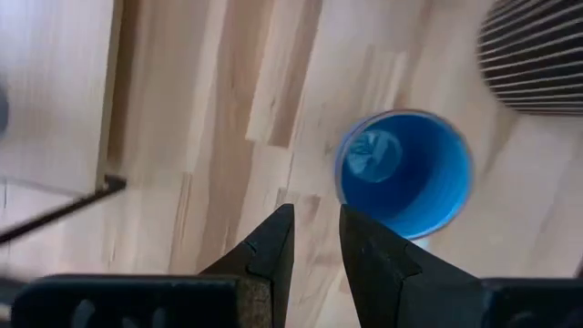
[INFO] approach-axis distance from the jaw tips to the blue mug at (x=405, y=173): 16.3cm
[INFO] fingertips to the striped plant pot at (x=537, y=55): right 15.8cm, up 5.9cm and forward 12.0cm
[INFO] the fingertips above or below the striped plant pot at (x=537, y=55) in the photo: below
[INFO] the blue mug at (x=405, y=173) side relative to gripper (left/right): right
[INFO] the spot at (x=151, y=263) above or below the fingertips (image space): below
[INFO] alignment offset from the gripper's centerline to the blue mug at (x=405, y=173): right 9.5cm and down 4.6cm
